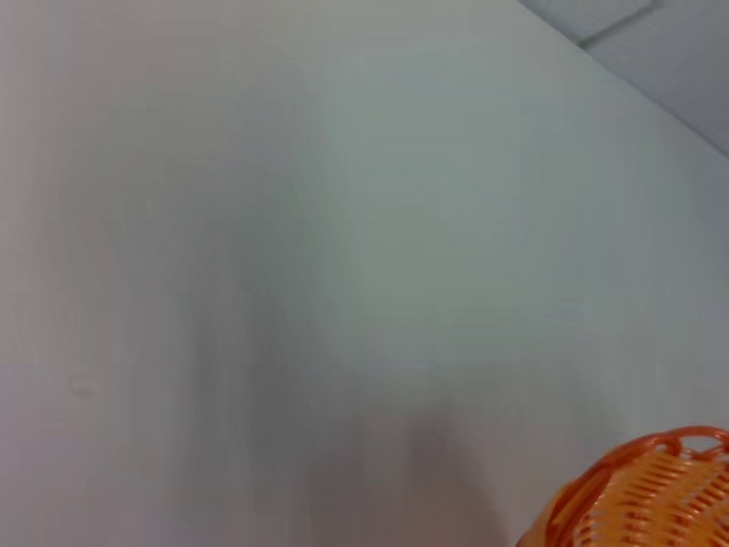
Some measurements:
Operator: Which is further off, the spot at (48, 416) or the spot at (489, 45)?
Robot: the spot at (489, 45)
Operator: Going by depth from the camera, is the spot at (394, 465) the nearer one relative to the spot at (443, 349)? Write 1 for yes and 0 for no.
Robot: 1
Operator: What's the extra depth of the spot at (711, 403) beyond the spot at (262, 193) in cm? Roughly is fine.
Robot: ~22 centimetres
Operator: How far off is the spot at (478, 458) from whoever took this picture in cm? Roughly is fine.
Robot: ~27 centimetres
